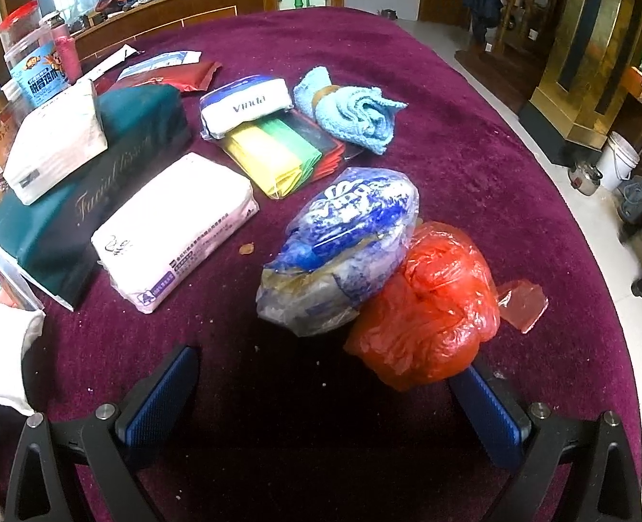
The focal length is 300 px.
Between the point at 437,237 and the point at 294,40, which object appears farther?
the point at 294,40

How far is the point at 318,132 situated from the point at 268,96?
0.123 ft

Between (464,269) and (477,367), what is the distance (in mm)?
34

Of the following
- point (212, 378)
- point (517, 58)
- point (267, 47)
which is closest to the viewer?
point (212, 378)

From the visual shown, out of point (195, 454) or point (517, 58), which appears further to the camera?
point (517, 58)

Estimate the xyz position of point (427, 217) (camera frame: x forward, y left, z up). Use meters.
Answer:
(0.147, -0.056, 0.023)

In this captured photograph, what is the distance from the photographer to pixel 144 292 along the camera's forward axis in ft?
0.350

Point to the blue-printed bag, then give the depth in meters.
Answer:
[344,245], 0.101 meters

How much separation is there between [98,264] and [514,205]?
0.245 metres

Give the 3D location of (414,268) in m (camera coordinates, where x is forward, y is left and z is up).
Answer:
(0.099, -0.032, -0.003)

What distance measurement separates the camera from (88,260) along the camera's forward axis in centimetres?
11.8

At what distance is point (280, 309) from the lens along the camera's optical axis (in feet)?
0.330

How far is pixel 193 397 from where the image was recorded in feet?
0.331

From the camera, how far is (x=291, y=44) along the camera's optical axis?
308 mm

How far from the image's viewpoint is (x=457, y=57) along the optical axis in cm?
224.5

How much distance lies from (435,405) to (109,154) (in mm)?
191

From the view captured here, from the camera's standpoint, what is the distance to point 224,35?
0.365 m

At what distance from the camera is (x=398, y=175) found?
119mm
